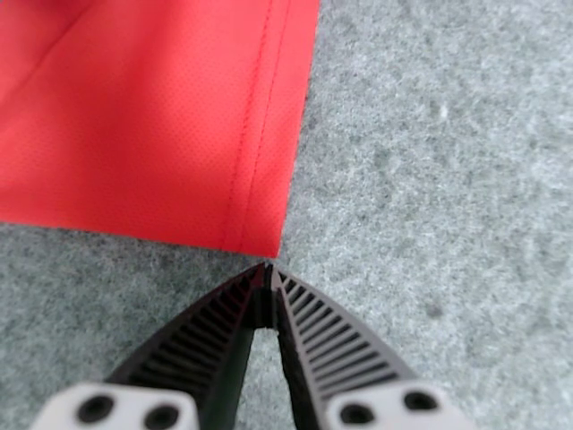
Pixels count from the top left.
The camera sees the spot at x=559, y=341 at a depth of 13 centimetres.
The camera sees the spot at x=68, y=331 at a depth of 12 centimetres.
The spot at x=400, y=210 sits 13 centimetres from the camera.
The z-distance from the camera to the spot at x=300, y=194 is 13 centimetres.
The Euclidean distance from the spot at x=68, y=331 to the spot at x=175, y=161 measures 6 centimetres.
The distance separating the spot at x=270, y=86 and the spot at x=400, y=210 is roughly 6 centimetres.
